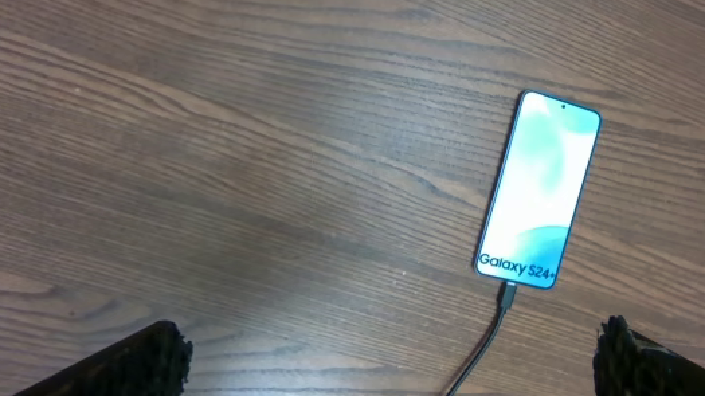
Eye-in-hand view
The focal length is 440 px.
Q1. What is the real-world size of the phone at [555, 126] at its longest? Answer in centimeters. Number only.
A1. 15.7

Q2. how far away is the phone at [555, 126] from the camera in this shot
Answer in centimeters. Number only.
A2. 36.1

